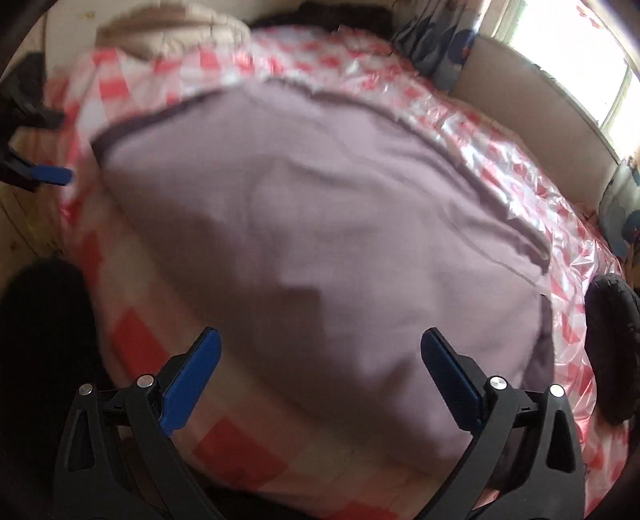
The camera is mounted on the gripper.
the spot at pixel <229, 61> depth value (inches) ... 15.7
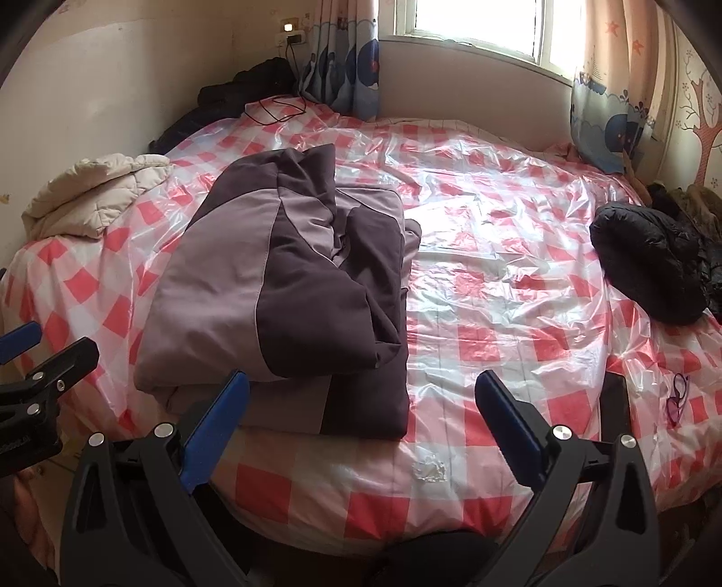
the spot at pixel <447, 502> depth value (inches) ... 7.8
